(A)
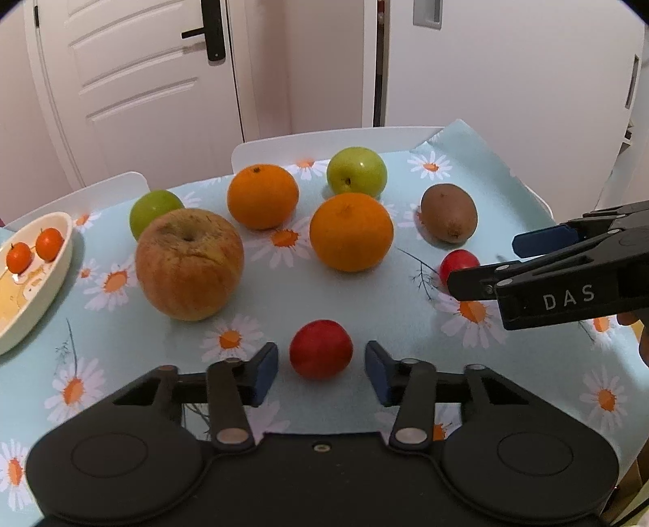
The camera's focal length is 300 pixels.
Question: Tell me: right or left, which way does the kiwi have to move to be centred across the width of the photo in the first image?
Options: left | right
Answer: left

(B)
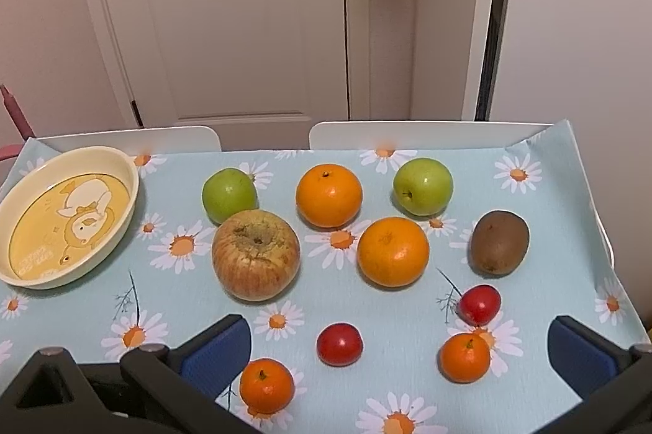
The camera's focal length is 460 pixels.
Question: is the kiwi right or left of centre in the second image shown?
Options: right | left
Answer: right

